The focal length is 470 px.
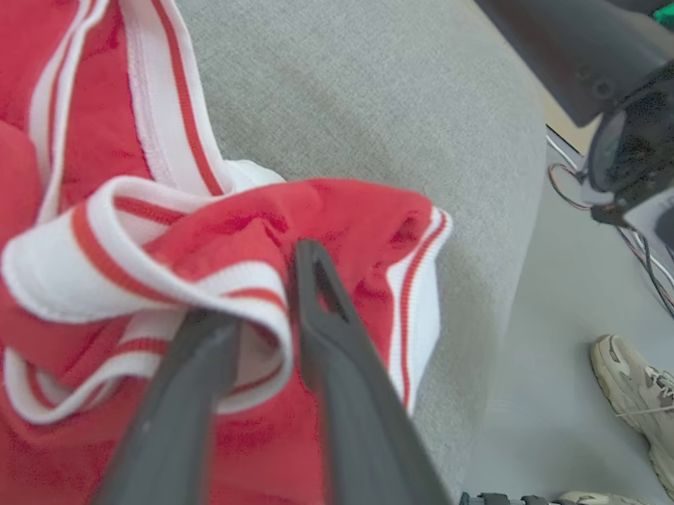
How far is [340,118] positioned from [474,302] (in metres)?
0.122

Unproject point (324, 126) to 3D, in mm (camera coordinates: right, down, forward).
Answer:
(-7, -68, 254)

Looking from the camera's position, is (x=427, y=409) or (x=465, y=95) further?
(x=465, y=95)

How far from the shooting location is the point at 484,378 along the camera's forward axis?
242mm

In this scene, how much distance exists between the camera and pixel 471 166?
311 millimetres

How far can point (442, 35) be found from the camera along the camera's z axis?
1.226 feet

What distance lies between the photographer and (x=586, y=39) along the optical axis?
0.361ft

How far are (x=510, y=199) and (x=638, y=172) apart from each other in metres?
0.198

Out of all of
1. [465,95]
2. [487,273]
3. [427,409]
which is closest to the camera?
[427,409]

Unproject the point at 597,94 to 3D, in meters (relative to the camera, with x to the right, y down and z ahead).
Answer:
(0.060, -0.037, 0.115)

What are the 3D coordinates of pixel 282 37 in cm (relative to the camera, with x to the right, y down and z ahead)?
(-3.2, -12.8, 26.9)

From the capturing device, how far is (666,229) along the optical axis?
0.386 feet

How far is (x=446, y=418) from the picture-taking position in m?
0.218

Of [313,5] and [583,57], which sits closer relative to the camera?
[583,57]

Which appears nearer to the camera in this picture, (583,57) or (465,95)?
(583,57)

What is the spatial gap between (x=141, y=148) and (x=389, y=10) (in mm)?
286

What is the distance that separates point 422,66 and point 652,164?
247 millimetres

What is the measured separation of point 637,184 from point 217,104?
167 mm

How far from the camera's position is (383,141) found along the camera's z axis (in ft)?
0.913

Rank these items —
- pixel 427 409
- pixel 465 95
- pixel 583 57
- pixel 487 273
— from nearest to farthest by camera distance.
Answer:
1. pixel 583 57
2. pixel 427 409
3. pixel 487 273
4. pixel 465 95

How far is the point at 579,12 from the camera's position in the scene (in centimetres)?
10.8

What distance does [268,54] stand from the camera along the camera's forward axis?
0.254m

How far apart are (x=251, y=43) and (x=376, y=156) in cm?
9.5
